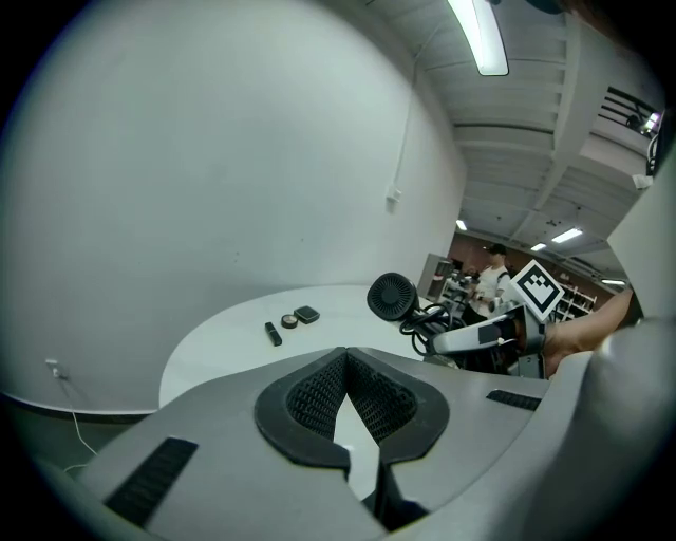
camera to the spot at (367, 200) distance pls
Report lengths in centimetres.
roughly 79.5 centimetres
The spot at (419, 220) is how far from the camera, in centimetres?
roughly 125.9 centimetres
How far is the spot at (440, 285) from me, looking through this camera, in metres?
roughly 1.941 metres
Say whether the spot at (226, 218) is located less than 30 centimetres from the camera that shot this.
no
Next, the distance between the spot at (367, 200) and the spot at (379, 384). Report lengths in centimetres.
roughly 85.3 centimetres
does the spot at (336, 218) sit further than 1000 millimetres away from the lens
no
